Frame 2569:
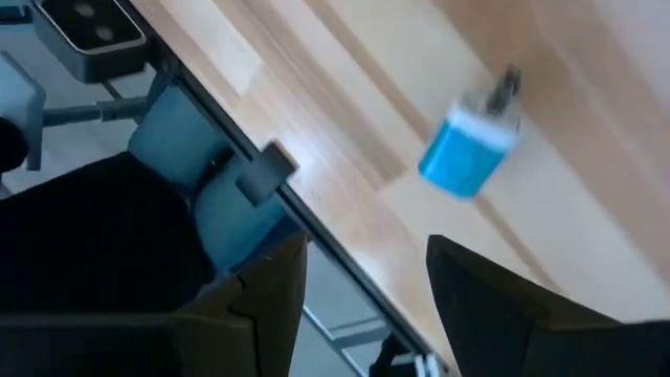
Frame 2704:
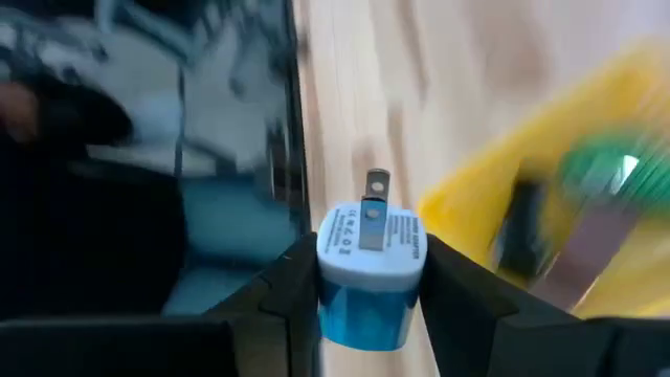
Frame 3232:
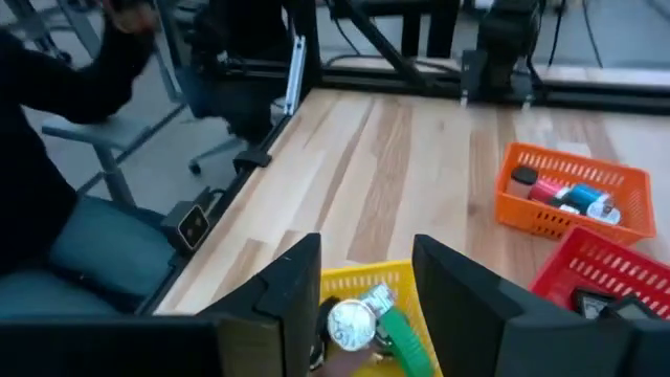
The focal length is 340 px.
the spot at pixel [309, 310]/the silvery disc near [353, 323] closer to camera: The spot at pixel [309, 310].
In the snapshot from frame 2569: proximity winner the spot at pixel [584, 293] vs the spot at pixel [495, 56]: The spot at pixel [495, 56].
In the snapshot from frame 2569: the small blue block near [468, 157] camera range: 13.0 cm.
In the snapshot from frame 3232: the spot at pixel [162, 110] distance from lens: 221.7 cm.
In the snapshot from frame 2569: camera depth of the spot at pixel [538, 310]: 6.0 cm.
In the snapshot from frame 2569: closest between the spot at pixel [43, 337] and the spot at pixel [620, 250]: The spot at pixel [43, 337].
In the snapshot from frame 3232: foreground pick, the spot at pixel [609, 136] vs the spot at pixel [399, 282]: The spot at pixel [399, 282].
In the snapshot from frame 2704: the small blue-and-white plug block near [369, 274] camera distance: 8.1 cm.
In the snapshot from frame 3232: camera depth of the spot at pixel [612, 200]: 41.5 cm.
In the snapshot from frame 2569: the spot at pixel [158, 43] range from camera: 22.8 cm.
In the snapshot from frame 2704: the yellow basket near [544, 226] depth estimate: 21.2 cm.
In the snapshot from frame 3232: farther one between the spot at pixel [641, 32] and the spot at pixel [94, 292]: The spot at pixel [641, 32].
